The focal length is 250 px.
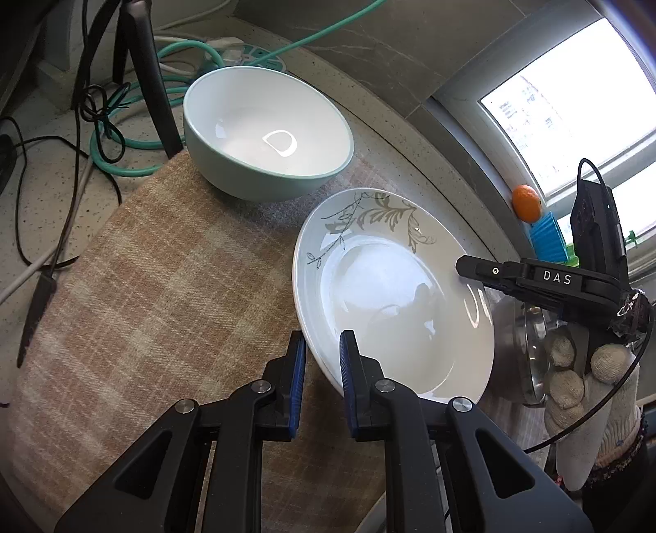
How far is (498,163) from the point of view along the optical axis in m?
0.390

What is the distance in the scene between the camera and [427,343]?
188 millimetres

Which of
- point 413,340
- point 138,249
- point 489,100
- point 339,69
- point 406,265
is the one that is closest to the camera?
point 138,249

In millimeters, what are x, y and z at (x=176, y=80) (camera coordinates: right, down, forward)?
(-170, -222, 190)

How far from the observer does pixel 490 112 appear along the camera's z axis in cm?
34.2

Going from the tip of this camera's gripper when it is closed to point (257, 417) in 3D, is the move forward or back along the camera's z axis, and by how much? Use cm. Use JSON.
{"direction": "back", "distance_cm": 6.5}

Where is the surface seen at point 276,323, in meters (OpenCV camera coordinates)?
(-0.028, 0.031, 0.150)

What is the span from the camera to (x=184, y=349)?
0.393 feet

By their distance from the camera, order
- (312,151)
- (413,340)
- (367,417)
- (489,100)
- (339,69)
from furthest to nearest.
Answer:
(489,100) → (339,69) → (413,340) → (312,151) → (367,417)

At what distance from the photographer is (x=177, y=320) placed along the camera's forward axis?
123 mm

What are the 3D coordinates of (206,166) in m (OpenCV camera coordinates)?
(-0.060, -0.054, 0.111)

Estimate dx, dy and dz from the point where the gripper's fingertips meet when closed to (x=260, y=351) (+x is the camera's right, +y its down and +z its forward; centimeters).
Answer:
(-3.7, 1.2, 1.0)

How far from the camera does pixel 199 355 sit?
0.123 meters

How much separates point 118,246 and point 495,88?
578 mm

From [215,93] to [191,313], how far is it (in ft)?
0.446

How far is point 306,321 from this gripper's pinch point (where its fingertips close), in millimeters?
16

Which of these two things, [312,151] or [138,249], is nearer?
[138,249]

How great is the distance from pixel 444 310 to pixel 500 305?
0.325 feet

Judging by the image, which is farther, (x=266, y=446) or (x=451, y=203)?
(x=451, y=203)

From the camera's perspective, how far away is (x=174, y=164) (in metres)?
0.138

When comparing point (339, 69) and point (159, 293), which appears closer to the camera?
point (159, 293)

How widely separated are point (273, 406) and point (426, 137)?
407mm

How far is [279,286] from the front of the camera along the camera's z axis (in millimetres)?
158

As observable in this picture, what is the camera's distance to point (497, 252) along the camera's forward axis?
422mm

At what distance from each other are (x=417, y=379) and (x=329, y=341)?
80 mm

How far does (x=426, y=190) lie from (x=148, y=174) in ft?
1.220

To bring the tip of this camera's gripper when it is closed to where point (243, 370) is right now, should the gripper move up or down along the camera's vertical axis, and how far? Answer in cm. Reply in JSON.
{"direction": "down", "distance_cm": 2.1}
